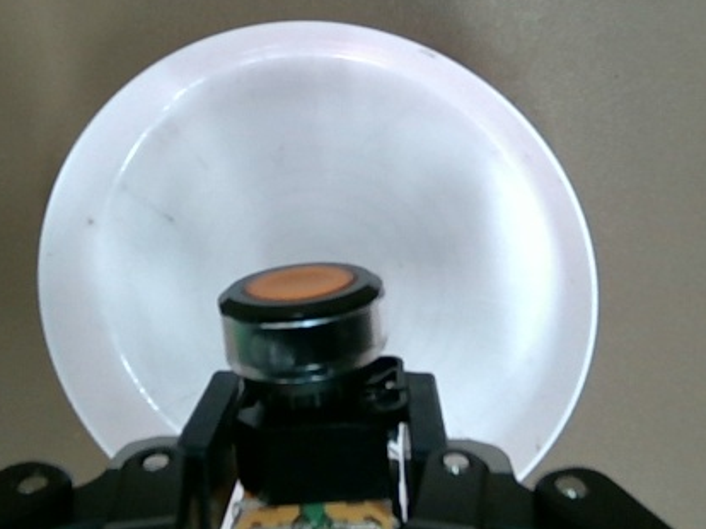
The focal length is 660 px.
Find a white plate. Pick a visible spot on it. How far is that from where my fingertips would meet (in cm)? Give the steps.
Where the fingertips would meet: pixel (327, 413), depth ≈ 16.4 cm
White plate: pixel (277, 144), depth ≈ 22.1 cm
Ahead = object depth − fingertip depth = 22.1 − 16.4 = 5.7 cm
Right of the fingertips ≈ -2.1 cm
Down from the fingertips ≈ -7.0 cm
Total distance = √(ahead² + right² + down²) = √(5.7² + (-2.1)² + (-7.0)²) = 9.3 cm
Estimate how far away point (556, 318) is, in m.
0.222
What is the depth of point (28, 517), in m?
0.102
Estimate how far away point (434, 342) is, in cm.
23.1
